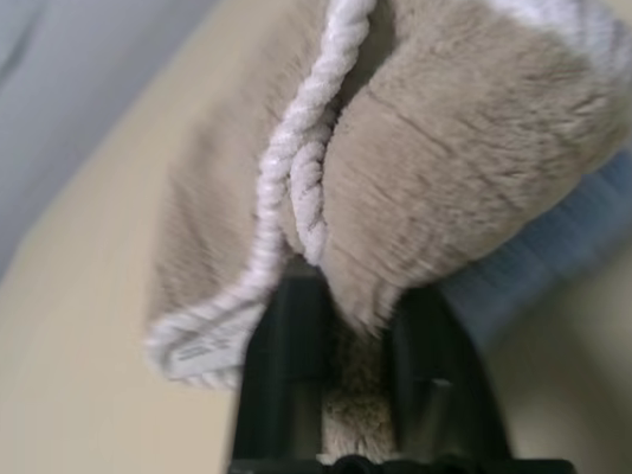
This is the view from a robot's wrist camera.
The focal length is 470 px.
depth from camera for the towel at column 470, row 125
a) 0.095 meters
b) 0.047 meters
a) 0.095 meters
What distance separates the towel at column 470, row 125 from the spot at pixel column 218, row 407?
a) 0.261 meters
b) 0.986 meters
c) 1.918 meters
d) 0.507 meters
a) 0.261 meters
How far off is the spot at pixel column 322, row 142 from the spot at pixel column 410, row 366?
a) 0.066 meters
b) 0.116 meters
a) 0.066 meters
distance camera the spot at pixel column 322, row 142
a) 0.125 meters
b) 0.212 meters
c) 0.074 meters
a) 0.125 meters
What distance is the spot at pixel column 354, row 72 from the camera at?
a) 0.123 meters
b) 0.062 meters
a) 0.123 meters
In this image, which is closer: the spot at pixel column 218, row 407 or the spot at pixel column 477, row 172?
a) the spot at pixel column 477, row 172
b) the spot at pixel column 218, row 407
a) the spot at pixel column 477, row 172
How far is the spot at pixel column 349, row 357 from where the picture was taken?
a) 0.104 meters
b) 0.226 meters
a) 0.104 meters
